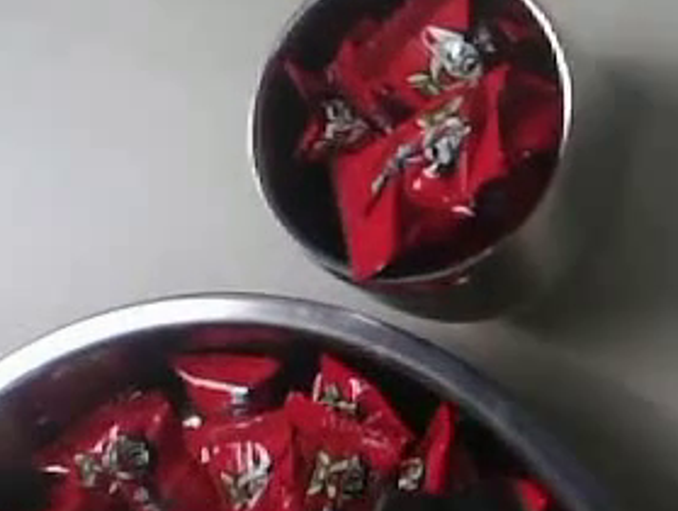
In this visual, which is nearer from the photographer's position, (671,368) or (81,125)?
(671,368)

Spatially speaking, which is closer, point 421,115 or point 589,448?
point 421,115

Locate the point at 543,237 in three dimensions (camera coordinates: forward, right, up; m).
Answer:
(0.239, 0.041, 0.004)

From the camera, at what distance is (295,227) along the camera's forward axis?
0.237 meters

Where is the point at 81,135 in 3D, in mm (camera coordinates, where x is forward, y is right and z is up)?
(351, -73, 34)

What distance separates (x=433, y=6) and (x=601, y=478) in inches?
4.90

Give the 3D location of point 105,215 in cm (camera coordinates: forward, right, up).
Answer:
(34.5, -6.5, 1.1)

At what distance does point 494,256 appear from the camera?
22.5cm

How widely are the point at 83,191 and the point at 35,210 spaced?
1.6 centimetres

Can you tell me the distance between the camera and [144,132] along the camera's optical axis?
34.4 centimetres

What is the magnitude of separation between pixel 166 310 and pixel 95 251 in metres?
0.060

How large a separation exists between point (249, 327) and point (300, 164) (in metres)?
0.057

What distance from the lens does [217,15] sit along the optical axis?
0.340 metres

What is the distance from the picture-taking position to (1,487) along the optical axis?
32.9cm

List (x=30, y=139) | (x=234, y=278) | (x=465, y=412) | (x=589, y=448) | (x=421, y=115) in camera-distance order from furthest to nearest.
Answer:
(x=30, y=139) → (x=234, y=278) → (x=589, y=448) → (x=465, y=412) → (x=421, y=115)

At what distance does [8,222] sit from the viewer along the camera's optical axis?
356 millimetres

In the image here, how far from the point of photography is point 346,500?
0.927 feet

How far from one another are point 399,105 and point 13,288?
0.162 meters

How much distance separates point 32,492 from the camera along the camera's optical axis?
328 mm

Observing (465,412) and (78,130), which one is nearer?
(465,412)

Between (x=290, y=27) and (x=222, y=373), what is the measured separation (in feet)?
0.331

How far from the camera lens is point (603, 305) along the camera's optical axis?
291 mm

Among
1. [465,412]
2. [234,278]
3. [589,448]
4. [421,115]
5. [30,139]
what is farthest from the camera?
[30,139]
